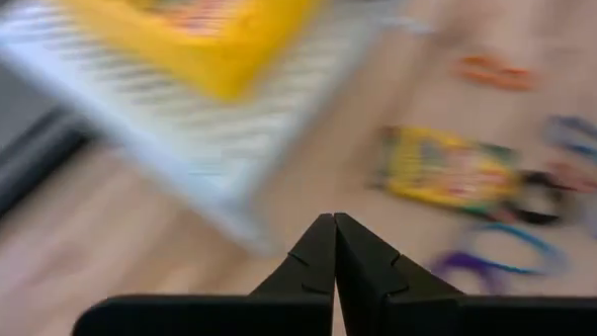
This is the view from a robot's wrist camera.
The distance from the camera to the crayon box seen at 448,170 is 28.8 centimeters.
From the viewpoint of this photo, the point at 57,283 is 27.9 centimeters away.
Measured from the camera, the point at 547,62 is 35.0 centimeters away.
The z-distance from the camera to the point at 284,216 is 29.2 centimeters.
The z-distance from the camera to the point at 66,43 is 20.3 centimeters.
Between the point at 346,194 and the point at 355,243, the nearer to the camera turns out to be the point at 355,243.
